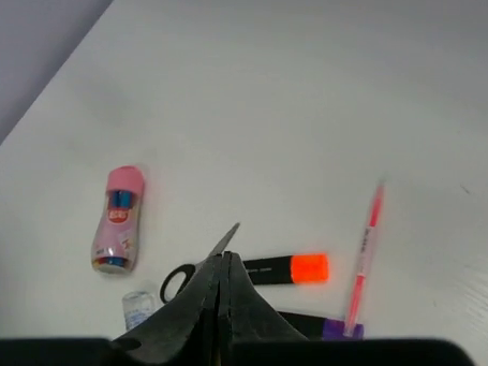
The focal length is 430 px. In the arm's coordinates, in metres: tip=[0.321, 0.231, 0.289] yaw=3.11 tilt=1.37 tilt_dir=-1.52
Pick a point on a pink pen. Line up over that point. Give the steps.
Pink pen: at (352, 330)
Going straight down, the gripper lands at: (355, 358)
Offset right in the image ≈ 0.002 m
Offset up in the image ≈ 0.022 m
Image right, in the arm's axes = (cos(yaw), sin(yaw)) = (cos(3.11), sin(3.11)) = (-1.000, 0.032)
Image up, in the arm's axes = (-sin(yaw), cos(yaw)) = (-0.032, -1.000)
Move = offset right × image right + offset up × image up = 0.002 × (-1.000, 0.032) + 0.022 × (-0.032, -1.000) = (-0.003, -0.022) m
Target = tip + move = (0.321, 0.231) + (-0.003, -0.022) = (0.318, 0.209) m
Length of the move = √((-0.003)² + (-0.022)²) = 0.022 m
Lined up to begin with (within 0.02 m)? 0.022 ≥ 0.02, so no
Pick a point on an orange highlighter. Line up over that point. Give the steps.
Orange highlighter: at (297, 268)
Going straight down, the gripper lands at: (355, 358)
Offset right in the image ≈ -0.040 m
Offset up in the image ≈ 0.080 m
Image right, in the arm's axes = (cos(yaw), sin(yaw)) = (cos(3.11), sin(3.11)) = (-1.000, 0.032)
Image up, in the arm's axes = (-sin(yaw), cos(yaw)) = (-0.032, -1.000)
Move = offset right × image right + offset up × image up = -0.040 × (-1.000, 0.032) + 0.080 × (-0.032, -1.000) = (0.037, -0.081) m
Target = tip + move = (0.321, 0.231) + (0.037, -0.081) = (0.358, 0.150) m
Length of the move = √(0.037² + (-0.081)²) = 0.089 m
Lined up to begin with (within 0.02 m)? 0.089 ≥ 0.02, so no
